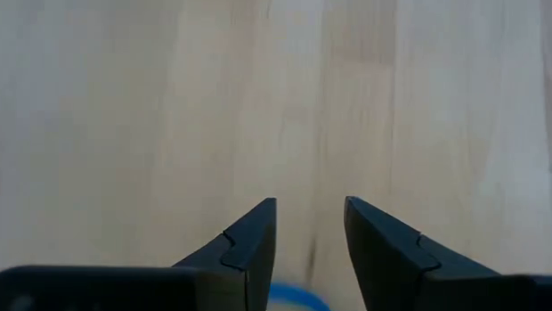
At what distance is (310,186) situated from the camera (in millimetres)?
176

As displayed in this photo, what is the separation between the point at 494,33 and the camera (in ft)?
0.624

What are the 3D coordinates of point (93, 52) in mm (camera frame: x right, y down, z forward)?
(-125, -70, 195)

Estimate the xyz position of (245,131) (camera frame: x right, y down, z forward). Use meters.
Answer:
(-0.019, -0.015, 0.181)

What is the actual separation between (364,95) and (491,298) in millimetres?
157

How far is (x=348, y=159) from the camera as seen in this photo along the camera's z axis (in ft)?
0.584

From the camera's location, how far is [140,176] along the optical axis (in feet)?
0.588

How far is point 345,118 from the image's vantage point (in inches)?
7.15

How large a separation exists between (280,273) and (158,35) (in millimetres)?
174

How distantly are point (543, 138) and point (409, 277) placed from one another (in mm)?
183

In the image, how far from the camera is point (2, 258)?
174 millimetres

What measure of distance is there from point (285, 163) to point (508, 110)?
0.472ft

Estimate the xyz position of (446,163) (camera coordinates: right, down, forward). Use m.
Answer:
(0.104, 0.005, 0.176)

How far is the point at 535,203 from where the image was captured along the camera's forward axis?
0.172 m

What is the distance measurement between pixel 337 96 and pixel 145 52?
0.431 ft

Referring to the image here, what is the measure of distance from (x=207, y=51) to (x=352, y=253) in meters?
0.157

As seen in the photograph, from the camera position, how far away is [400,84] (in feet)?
0.603

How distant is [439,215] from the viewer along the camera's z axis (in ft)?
0.560
